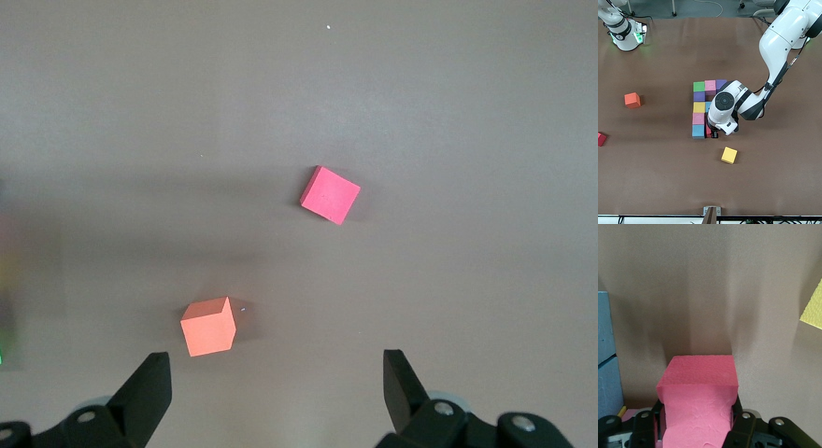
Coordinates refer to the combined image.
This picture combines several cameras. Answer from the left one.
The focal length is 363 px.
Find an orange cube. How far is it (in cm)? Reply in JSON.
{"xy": [208, 327], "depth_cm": 52.1}
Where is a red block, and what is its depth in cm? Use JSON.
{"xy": [329, 195], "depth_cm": 49.3}
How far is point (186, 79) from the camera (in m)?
0.51
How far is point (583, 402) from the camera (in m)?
0.64
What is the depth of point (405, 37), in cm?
50.9
